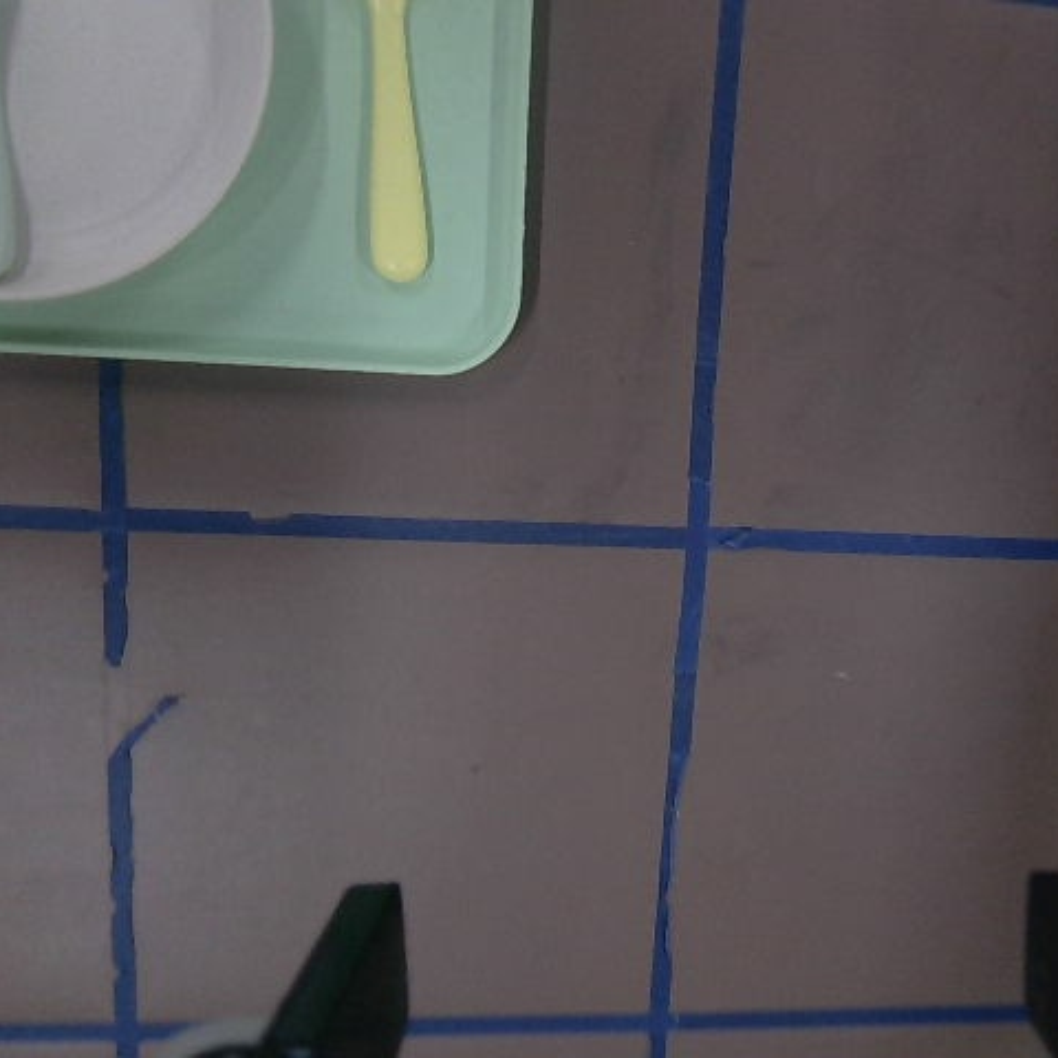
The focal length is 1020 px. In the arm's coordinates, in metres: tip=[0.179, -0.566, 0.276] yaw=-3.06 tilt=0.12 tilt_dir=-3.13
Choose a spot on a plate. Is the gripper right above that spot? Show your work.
Plate: pixel (135, 98)
Spot straight below the gripper: (585, 592)
Offset right in the picture ≈ -0.168 m
Offset up in the picture ≈ 0.203 m
Picture right, in the arm's axes = (cos(yaw), sin(yaw)) = (cos(-3.06), sin(-3.06)) = (-0.997, -0.082)
Picture up, in the arm's axes = (-sin(yaw), cos(yaw)) = (0.082, -0.997)
Move = offset right × picture right + offset up × picture up = -0.168 × (-0.997, -0.082) + 0.203 × (0.082, -0.997) = (0.184, -0.189) m
New position = tip + move = (0.179, -0.566) + (0.184, -0.189) = (0.363, -0.755) m
Distance to move = √(0.184² + (-0.189)²) = 0.264 m
Lined up (within 0.02 m)? 0.264 ≥ 0.02, so no
